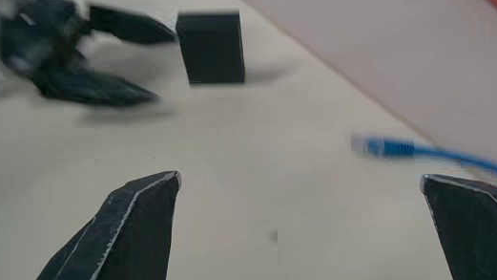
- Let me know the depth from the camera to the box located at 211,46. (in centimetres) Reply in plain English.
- From the lens, the box located at 211,46 is about 26.3 cm away.
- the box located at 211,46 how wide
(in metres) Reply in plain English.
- The breadth of the box located at 211,46 is about 0.043 m.
